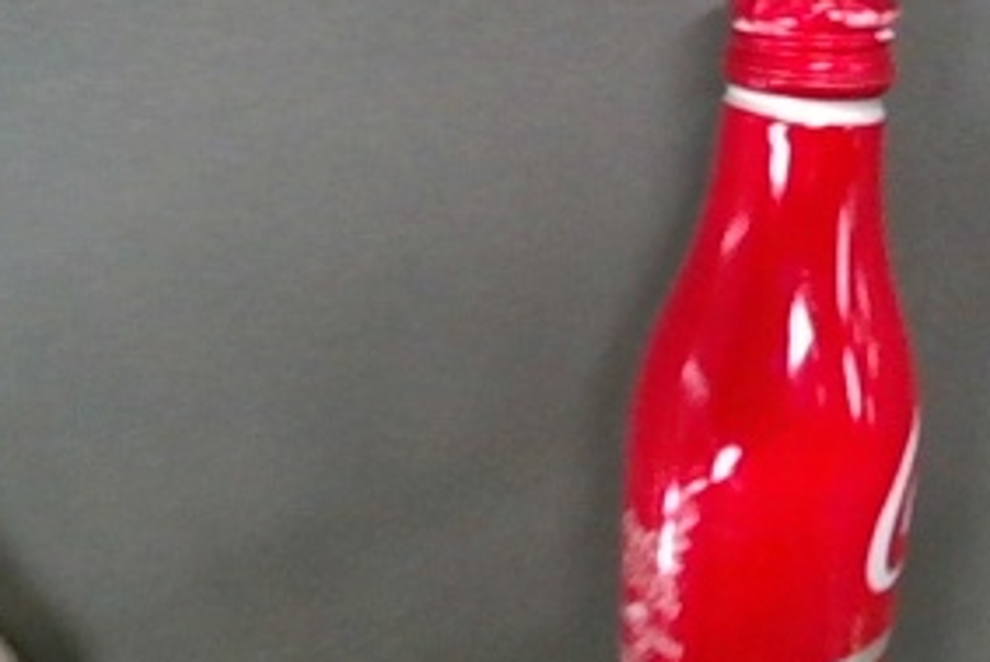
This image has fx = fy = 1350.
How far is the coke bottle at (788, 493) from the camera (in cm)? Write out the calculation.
Real size: about 4.8 cm
Endpoints: (629, 478), (911, 505)
Size in pixels = sqrt((911 - 629)^2 + (505 - 478)^2) = 283 px
Distance = focal length * real size / size in pixels = 1350 * 4.8 / 283 = 22.9 cm
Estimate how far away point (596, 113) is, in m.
0.251
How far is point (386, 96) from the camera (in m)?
0.249
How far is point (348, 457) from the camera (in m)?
0.268
